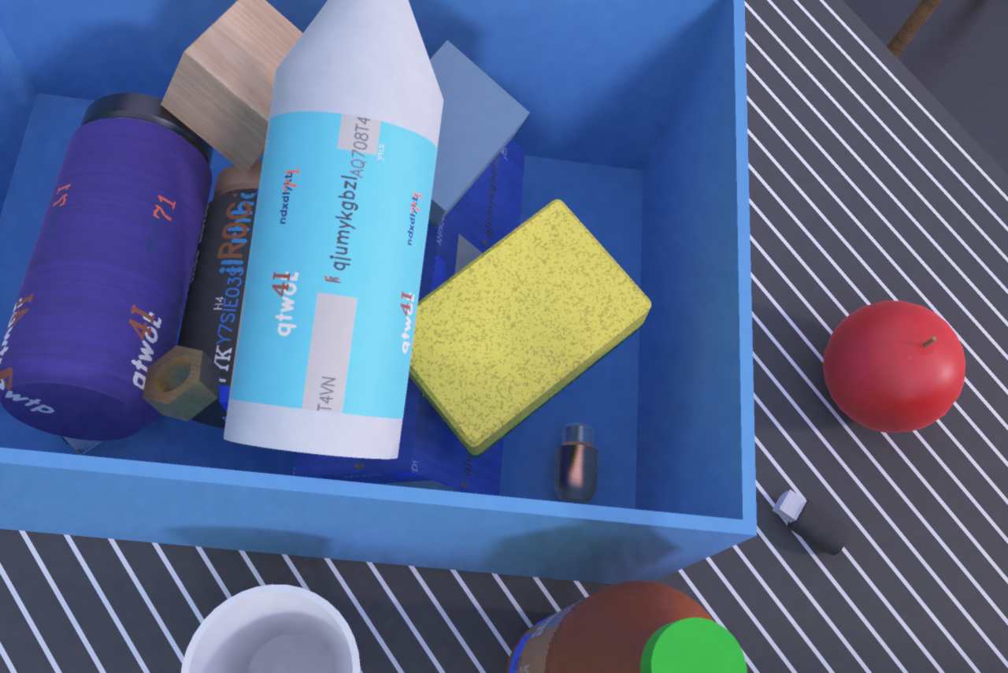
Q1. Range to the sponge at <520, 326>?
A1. About 0.414 metres.

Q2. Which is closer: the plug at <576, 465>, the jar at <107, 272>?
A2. The jar.

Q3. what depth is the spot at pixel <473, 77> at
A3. About 0.420 metres.

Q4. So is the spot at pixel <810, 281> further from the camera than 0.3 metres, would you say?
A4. Yes.

